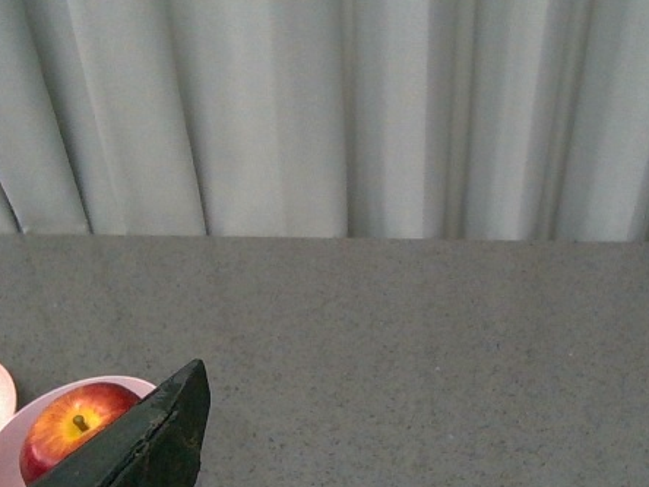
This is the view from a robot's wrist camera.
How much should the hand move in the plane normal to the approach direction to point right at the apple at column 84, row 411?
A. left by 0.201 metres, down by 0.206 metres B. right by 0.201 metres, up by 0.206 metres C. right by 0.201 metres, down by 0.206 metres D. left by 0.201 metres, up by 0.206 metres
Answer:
A
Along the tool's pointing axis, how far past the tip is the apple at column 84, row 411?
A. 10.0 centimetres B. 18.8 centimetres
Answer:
B
